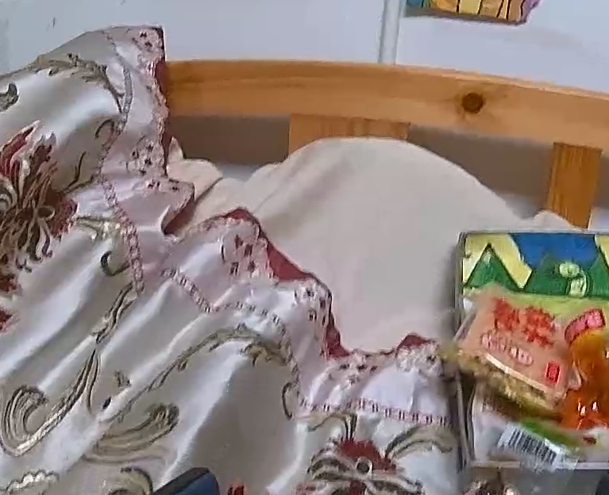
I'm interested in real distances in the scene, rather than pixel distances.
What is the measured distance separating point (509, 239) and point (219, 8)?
1.339 feet

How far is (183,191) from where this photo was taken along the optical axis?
46.2 cm

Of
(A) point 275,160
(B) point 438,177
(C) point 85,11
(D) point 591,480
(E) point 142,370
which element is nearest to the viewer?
(D) point 591,480

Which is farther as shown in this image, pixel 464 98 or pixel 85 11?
pixel 85 11

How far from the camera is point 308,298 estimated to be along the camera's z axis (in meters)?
0.404

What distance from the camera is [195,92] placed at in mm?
598

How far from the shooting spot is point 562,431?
0.893ft

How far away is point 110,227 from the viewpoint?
1.354 ft

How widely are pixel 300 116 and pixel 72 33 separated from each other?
34.8 cm

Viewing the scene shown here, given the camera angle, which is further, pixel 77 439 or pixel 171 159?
pixel 171 159

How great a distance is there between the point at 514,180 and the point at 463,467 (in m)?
0.343

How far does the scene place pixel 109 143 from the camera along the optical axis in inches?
17.99

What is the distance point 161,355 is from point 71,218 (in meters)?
0.142

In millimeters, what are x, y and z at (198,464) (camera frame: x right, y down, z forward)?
(-51, 96, 253)

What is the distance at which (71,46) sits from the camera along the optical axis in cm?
47.0

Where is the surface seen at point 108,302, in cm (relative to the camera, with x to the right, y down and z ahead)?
(-13.2, 3.3, 37.8)

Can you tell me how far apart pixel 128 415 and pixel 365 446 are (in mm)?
139

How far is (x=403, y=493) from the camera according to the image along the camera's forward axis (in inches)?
11.38

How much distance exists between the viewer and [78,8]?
669 mm

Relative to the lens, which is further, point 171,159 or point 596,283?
point 171,159

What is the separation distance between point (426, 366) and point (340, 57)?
368mm

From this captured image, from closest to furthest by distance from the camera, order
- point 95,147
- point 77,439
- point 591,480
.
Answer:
1. point 591,480
2. point 77,439
3. point 95,147

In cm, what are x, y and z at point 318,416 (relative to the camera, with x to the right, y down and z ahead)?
(0.8, 10.5, 35.6)
